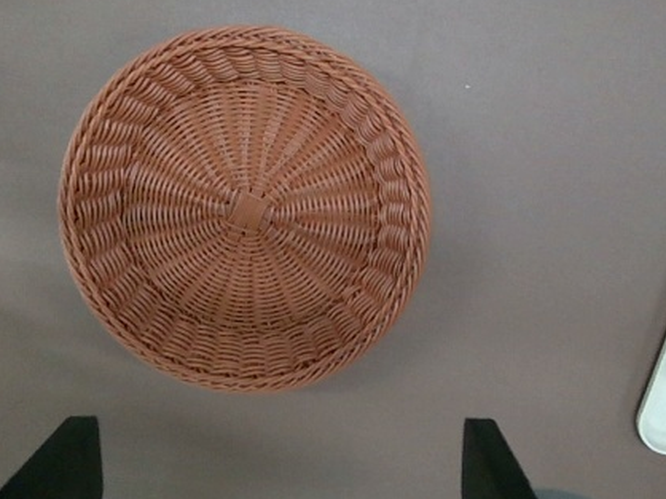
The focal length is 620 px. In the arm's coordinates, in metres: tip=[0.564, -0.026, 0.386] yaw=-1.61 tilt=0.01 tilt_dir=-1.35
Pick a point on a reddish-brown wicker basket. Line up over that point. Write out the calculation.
Reddish-brown wicker basket: at (244, 204)
Spot straight below the gripper: (312, 219)
Error right in the picture ≈ -0.058 m
Error up in the picture ≈ 0.015 m
Picture right, in the arm's axes = (cos(yaw), sin(yaw)) = (cos(-1.61), sin(-1.61)) = (-0.039, -0.999)
Picture up, in the arm's axes = (-sin(yaw), cos(yaw)) = (0.999, -0.039)
Move = error right · picture right + error up · picture up = -0.058 · (-0.039, -0.999) + 0.015 · (0.999, -0.039) = (0.017, 0.057) m
Target = tip + move = (0.564, -0.026) + (0.017, 0.057) = (0.581, 0.031) m
Length of the move = √(0.017² + 0.057²) = 0.059 m
Lined up already (within 0.02 m)? 0.059 ≥ 0.02, so no
